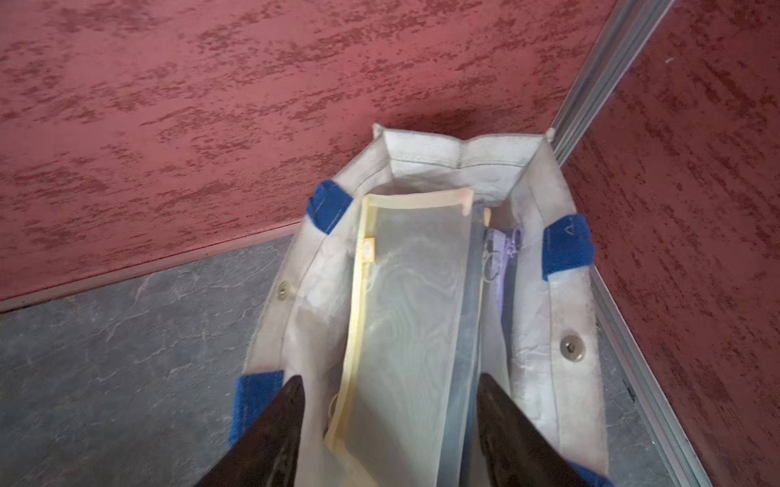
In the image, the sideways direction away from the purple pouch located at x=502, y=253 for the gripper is left.
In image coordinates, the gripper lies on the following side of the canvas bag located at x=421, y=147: left.
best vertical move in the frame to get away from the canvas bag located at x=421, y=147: down
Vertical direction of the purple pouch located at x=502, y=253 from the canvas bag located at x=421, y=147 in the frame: down
